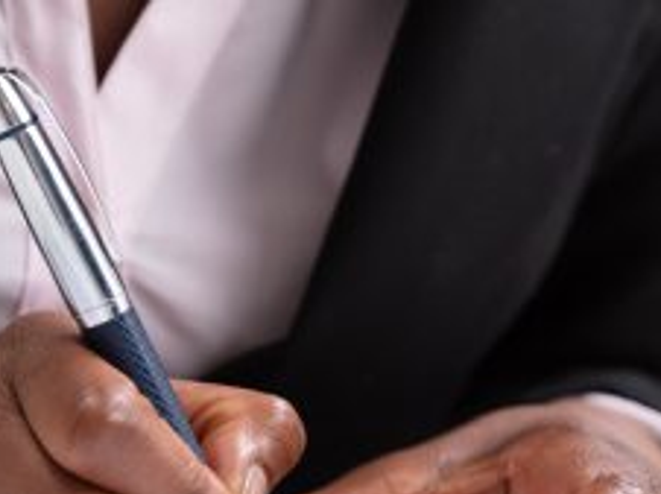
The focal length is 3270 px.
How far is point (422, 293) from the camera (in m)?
0.90
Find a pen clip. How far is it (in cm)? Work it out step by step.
Location: (71, 162)
Edge pixels: (16, 65), (121, 264)
Size in pixels = √((121 − 16)² + (264 − 65)²) = 225 px
Physical size ≈ 4.7 cm
Distance from the camera = focal length × physical size / size in pixels = 3270 × 4.7 / 225 = 68.3 cm
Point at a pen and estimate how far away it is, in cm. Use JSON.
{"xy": [83, 255], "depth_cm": 67.6}
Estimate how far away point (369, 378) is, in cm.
90.9
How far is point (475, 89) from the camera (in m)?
0.86
